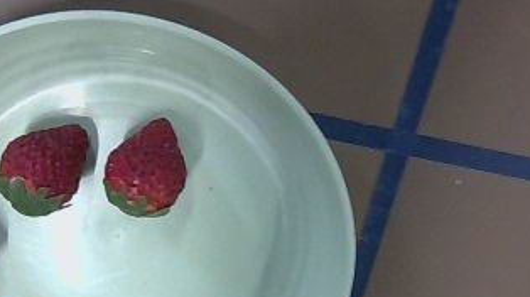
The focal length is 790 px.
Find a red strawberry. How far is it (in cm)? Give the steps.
Pixel: (144, 169)
Edge pixels: (106, 193), (181, 155)
Apparent span = √((181 - 106)² + (193 - 155)²) = 84 px
Physical span ≈ 3.2 cm
Distance from the camera = focal length × physical span / apparent span = 790 × 3.2 / 84 = 30.1 cm
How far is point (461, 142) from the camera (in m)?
0.325
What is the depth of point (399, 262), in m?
0.346
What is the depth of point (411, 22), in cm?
30.7
